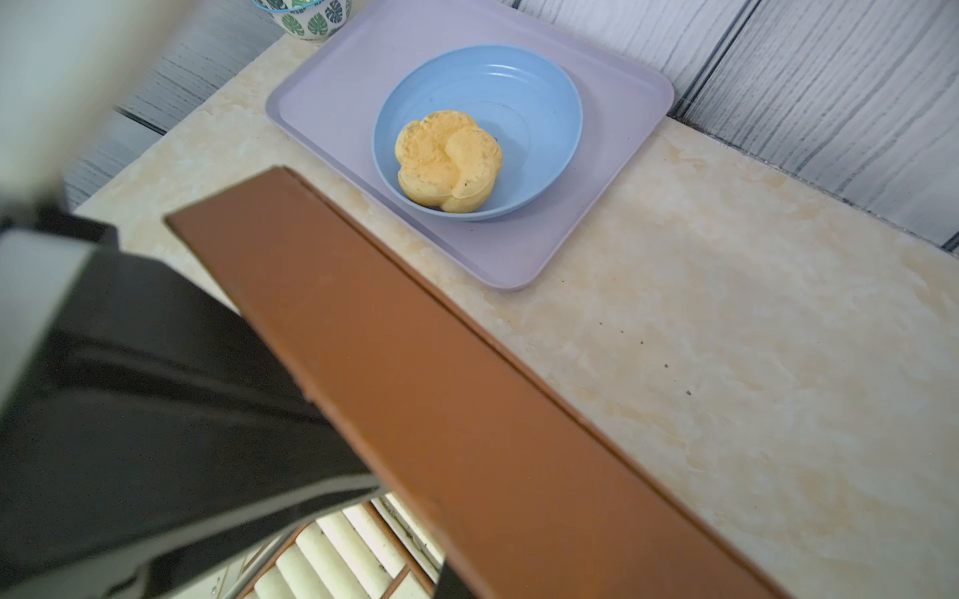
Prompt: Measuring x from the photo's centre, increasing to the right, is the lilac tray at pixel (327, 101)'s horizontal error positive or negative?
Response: Negative.

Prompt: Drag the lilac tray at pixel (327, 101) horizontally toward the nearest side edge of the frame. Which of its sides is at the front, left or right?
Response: Left.

